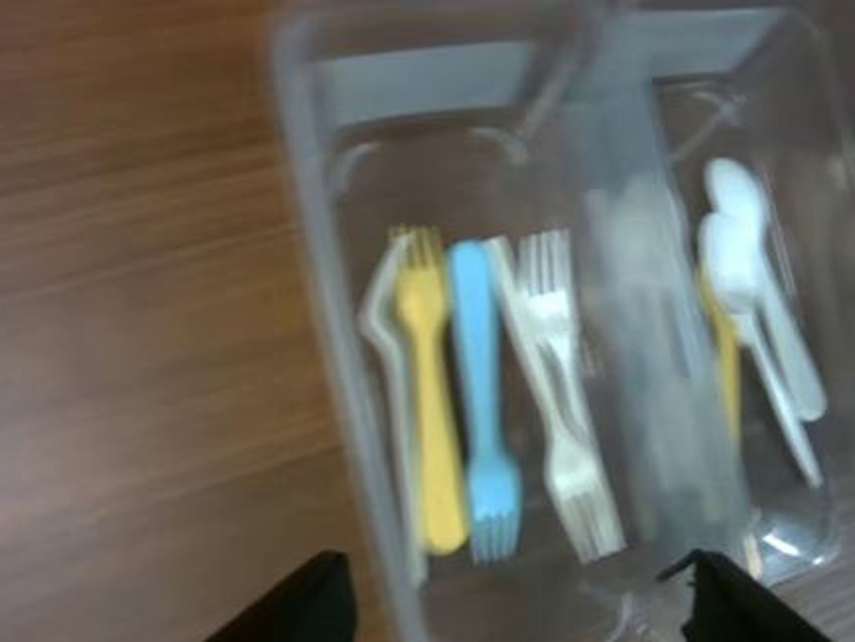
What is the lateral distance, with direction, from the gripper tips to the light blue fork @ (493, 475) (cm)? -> left by 1.6 cm
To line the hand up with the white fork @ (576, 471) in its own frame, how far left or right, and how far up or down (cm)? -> right by 2.6 cm; down by 12.9 cm
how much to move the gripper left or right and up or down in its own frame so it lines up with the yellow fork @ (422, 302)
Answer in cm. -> left by 5.0 cm; down by 4.1 cm
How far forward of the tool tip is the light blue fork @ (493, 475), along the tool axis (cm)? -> 18.3 cm
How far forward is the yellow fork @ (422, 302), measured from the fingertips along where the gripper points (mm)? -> 218 mm
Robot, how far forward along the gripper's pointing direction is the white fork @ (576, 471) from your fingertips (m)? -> 0.203 m
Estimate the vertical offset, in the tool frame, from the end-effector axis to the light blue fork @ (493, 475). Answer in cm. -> down by 11.7 cm
